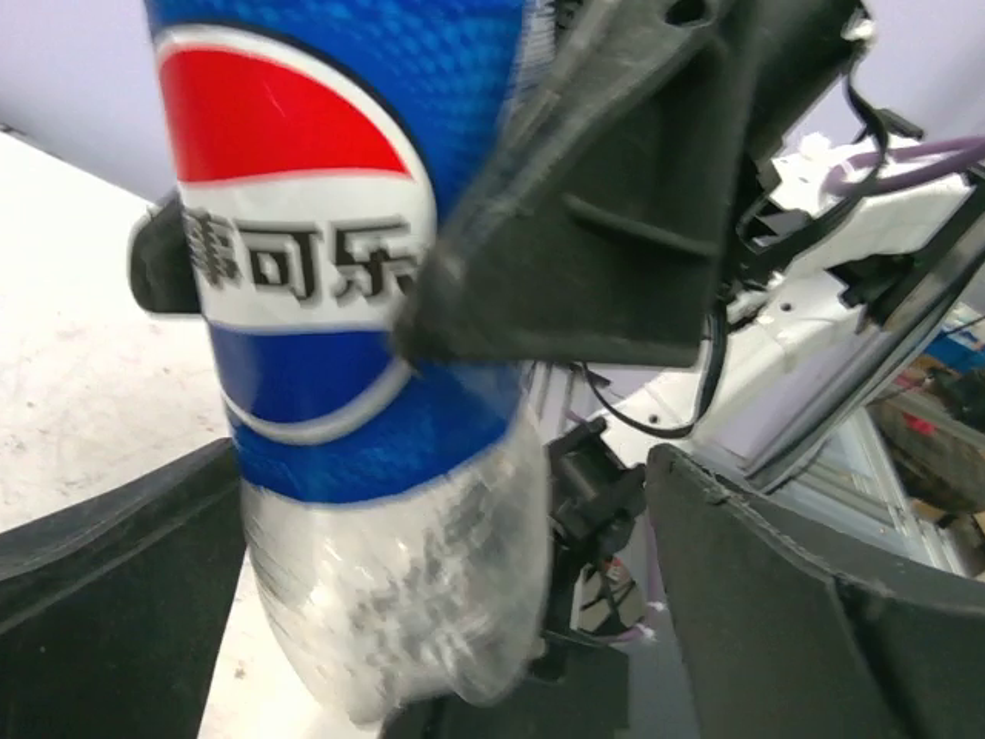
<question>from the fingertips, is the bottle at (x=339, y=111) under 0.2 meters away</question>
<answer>yes</answer>
